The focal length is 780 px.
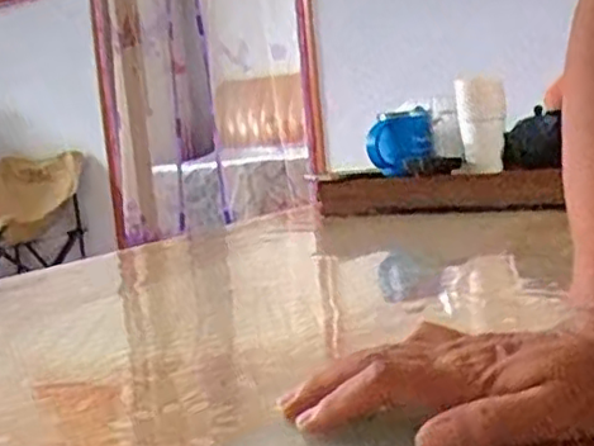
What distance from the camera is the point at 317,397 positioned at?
374 millimetres

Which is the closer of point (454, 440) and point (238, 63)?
point (454, 440)

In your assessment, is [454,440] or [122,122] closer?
[454,440]

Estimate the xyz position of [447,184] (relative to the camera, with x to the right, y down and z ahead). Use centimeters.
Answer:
(24.2, -6.2, 125.8)

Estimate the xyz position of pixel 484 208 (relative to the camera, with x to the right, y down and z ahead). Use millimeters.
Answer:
(289, -23, 1213)

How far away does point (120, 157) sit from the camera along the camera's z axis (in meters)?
2.661

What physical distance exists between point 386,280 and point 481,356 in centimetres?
89.2

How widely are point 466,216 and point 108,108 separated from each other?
1.472 m

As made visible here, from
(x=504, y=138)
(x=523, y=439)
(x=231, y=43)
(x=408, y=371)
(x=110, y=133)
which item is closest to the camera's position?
(x=523, y=439)

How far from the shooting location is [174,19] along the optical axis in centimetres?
280.8

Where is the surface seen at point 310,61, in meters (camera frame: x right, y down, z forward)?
(0.041, -0.474, 2.301)

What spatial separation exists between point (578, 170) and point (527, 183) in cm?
83.2

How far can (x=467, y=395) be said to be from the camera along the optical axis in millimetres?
338

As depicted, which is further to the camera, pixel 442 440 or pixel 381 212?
pixel 381 212

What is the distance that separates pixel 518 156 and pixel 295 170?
1.589 m

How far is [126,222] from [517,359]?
263.5 centimetres

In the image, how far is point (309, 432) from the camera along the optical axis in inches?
14.18

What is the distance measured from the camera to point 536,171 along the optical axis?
1.197 m

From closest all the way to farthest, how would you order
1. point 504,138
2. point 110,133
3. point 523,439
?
point 523,439
point 504,138
point 110,133

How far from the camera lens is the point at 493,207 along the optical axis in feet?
3.999

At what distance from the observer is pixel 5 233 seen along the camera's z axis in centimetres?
279.5

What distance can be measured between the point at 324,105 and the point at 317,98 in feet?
0.191

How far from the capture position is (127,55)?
2.454 metres
